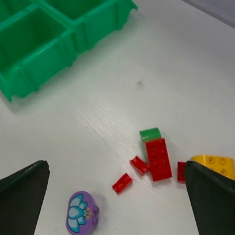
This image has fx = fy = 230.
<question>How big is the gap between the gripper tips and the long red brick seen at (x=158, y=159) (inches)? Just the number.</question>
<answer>8.3</answer>
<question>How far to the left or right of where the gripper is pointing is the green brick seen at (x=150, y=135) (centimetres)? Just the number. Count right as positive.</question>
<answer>5.7</answer>
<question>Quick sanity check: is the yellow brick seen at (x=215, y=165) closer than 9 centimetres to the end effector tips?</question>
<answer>no</answer>
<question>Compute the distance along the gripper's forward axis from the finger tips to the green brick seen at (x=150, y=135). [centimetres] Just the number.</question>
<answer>16.0</answer>
